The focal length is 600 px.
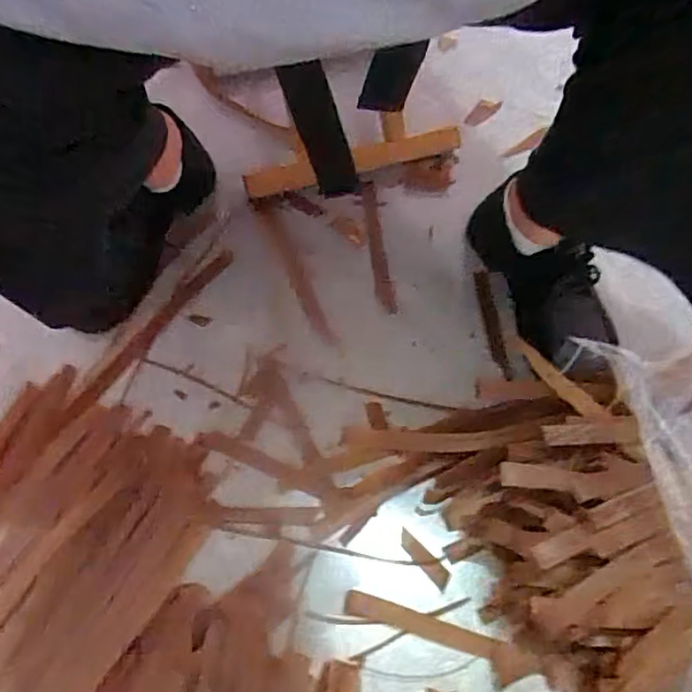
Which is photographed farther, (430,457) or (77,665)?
(430,457)

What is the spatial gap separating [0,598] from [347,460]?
0.312m

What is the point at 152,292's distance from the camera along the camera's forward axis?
652mm

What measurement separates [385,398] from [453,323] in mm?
118

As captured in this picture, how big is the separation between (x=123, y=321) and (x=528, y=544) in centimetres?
44.9

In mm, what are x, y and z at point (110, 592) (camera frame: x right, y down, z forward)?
(-197, 206, 506)

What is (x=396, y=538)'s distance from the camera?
54.8cm

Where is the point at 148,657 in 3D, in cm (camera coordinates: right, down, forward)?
(-15.6, 24.6, 47.7)

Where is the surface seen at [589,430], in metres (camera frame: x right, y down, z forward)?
(0.210, 0.073, 0.518)

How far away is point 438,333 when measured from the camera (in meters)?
0.646

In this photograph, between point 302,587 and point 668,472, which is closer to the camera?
point 668,472

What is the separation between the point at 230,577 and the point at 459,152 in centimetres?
54.8

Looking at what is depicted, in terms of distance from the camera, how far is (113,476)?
56.0 cm

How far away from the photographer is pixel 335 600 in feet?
1.721

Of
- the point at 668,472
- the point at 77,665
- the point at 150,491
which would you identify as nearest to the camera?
the point at 668,472

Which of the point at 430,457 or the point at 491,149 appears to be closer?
the point at 430,457

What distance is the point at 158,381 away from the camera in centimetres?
60.8

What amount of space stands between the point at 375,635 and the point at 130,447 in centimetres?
28.0

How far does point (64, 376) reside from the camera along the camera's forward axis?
0.602 metres

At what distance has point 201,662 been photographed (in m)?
0.482

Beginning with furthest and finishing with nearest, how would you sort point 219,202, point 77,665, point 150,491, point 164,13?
1. point 219,202
2. point 150,491
3. point 77,665
4. point 164,13

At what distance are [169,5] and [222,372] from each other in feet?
1.355

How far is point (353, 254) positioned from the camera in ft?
2.262
